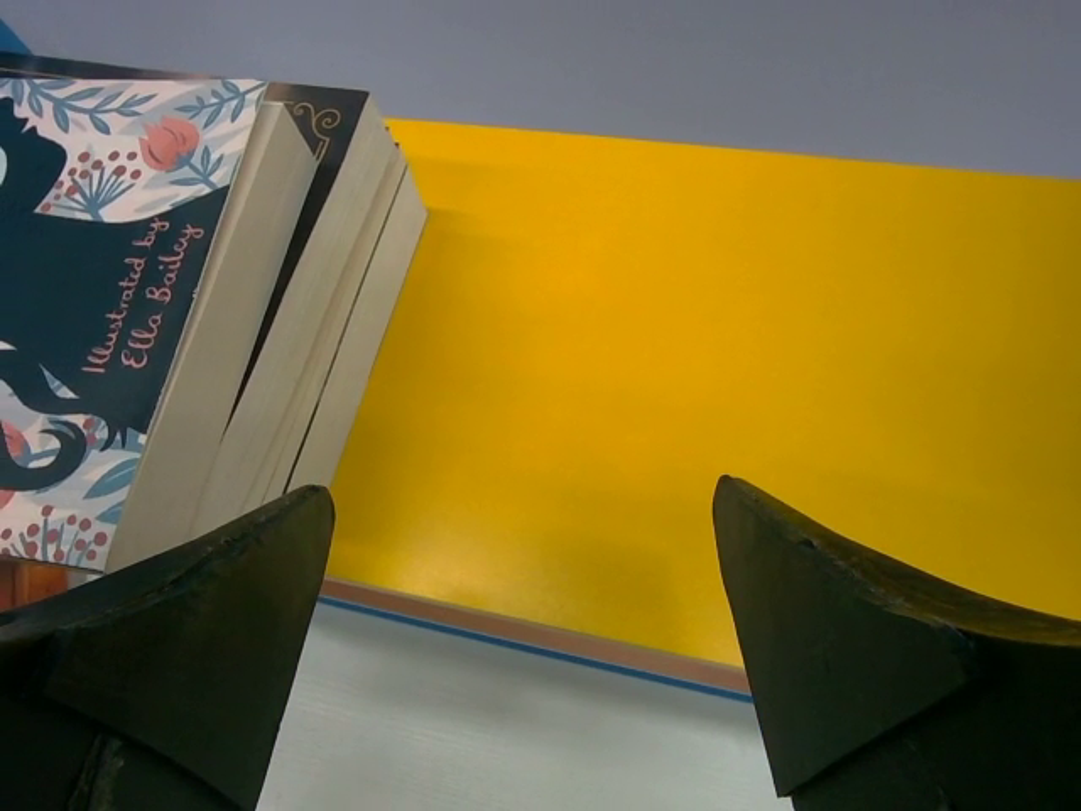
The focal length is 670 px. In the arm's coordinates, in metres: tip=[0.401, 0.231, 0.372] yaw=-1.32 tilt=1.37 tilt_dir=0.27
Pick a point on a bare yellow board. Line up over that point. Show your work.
Bare yellow board: at (708, 372)
Where the gripper would land: (553, 578)
Offset right in the picture: about 0.057 m
Offset up in the picture: about 0.070 m
Picture right, in the arm's axes = (cos(yaw), sin(yaw)) = (cos(-1.32), sin(-1.32)) = (0.248, -0.969)
Picture up, in the arm's axes = (-sin(yaw), cos(yaw)) = (0.969, 0.248)
Move = offset right * picture right + offset up * picture up = 0.057 * (0.248, -0.969) + 0.070 * (0.969, 0.248) = (0.082, -0.038) m
Goal = tip + move = (0.401, 0.231) + (0.082, -0.038) = (0.483, 0.193) m
Distance to move = sqrt(0.082^2 + (-0.038)^2) = 0.090 m
Lined up before the move (within 0.02 m)? 0.090 >= 0.02, so no
